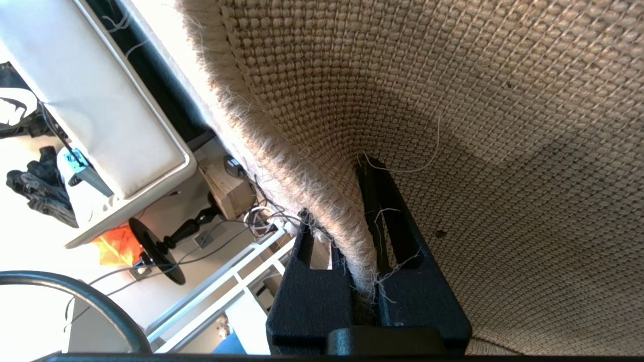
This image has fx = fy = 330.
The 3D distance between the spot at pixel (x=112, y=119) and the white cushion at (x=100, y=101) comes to 7 centimetres.
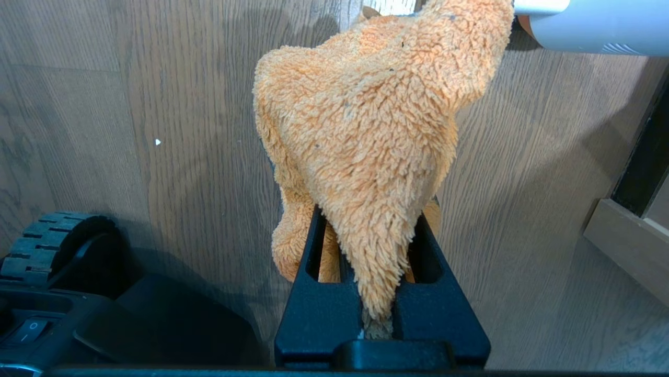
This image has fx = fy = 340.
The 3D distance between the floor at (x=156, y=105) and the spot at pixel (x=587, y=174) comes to 52 centimetres.
